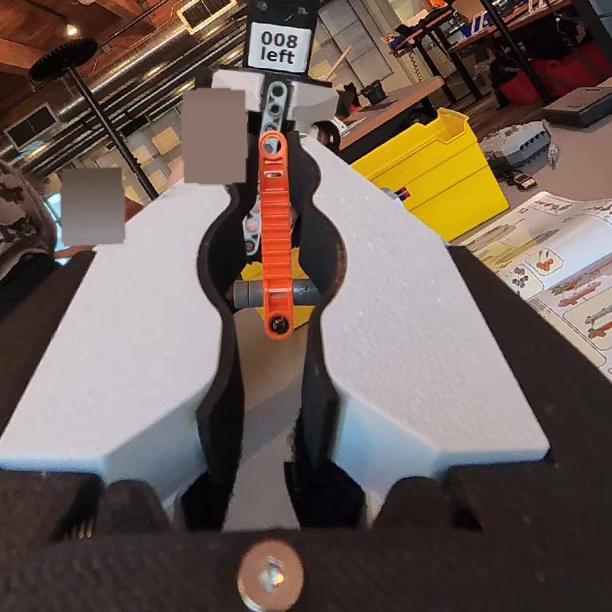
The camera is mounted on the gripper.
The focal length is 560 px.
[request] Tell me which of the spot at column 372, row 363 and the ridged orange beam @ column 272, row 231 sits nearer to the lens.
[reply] The closer one is the spot at column 372, row 363.
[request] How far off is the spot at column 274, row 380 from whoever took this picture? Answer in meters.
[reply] Maybe 0.550m.
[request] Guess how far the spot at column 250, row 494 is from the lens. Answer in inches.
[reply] Approximately 15.9in.
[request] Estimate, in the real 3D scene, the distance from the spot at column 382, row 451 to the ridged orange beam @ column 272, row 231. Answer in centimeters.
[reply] That's roughly 7.5cm.
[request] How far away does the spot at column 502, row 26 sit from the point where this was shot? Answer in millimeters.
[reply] Depth: 2841mm.
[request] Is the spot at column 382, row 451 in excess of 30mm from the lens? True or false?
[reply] True
